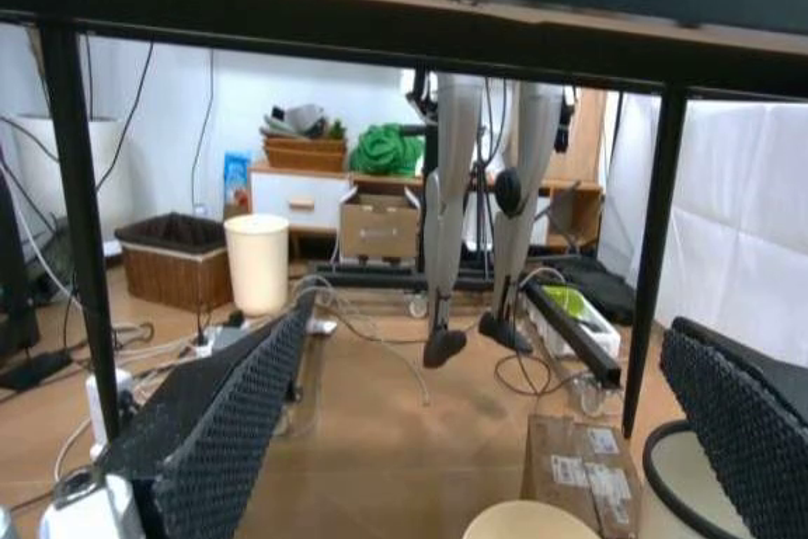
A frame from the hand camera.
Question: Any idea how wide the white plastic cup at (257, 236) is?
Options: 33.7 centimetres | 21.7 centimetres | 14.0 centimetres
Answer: 21.7 centimetres

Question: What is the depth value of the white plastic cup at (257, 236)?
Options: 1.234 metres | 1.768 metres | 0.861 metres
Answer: 1.768 metres

